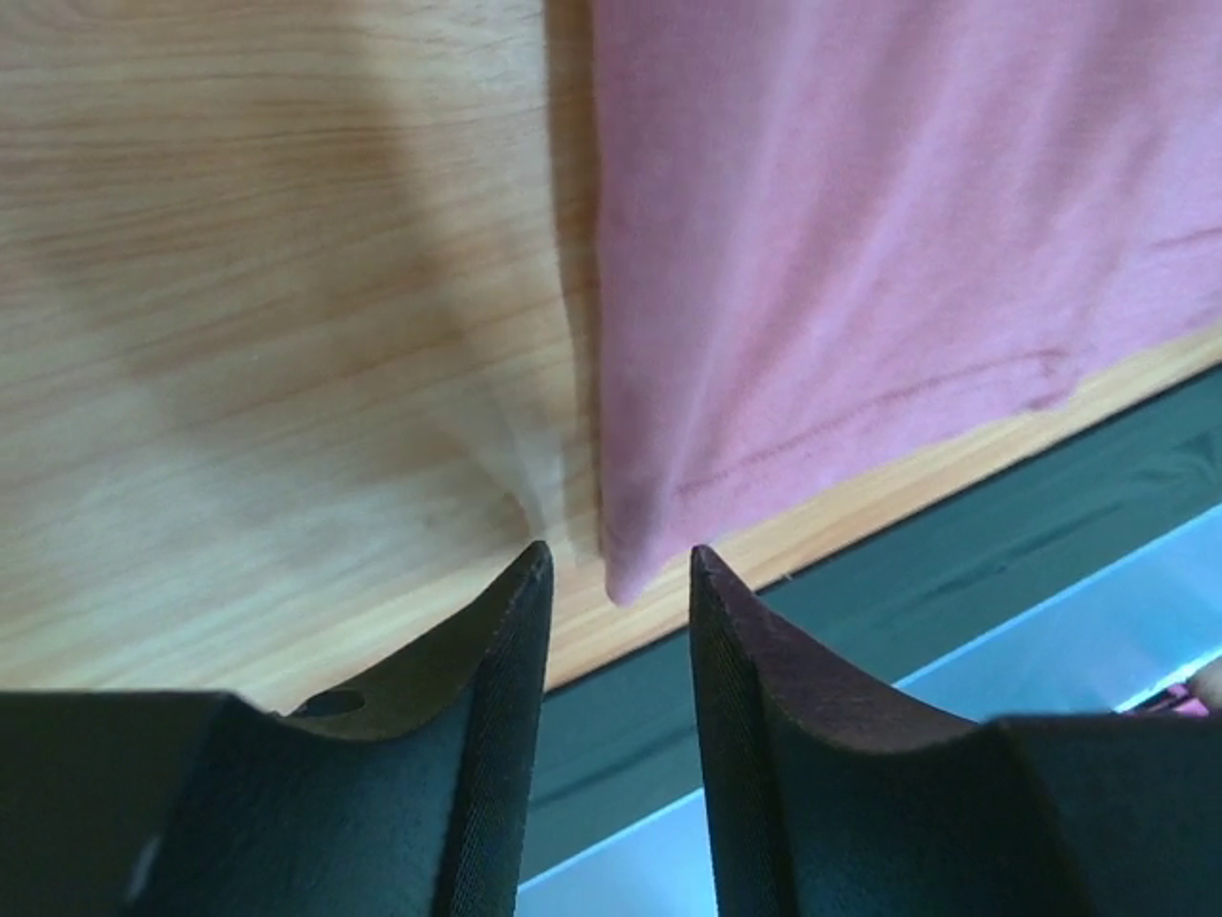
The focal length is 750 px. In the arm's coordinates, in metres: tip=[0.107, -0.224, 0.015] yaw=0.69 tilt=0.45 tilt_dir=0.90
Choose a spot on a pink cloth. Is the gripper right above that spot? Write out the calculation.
Pink cloth: pixel (892, 218)
Spot straight below the gripper: (598, 532)
Offset right in the image ~ 0.058 m
Offset up in the image ~ 0.059 m
Image right, in the arm's axes = (cos(yaw), sin(yaw)) = (cos(0.69), sin(0.69)) = (0.771, 0.637)
Image up, in the arm's axes = (-sin(yaw), cos(yaw)) = (-0.637, 0.771)
Move = offset right * image right + offset up * image up = 0.058 * (0.771, 0.637) + 0.059 * (-0.637, 0.771) = (0.007, 0.082) m
Goal = tip + move = (0.107, -0.224) + (0.007, 0.082) = (0.114, -0.142) m
Distance to move = sqrt(0.007**2 + 0.082**2) = 0.082 m
Lined up (within 0.02 m)? 0.082 >= 0.02, so no
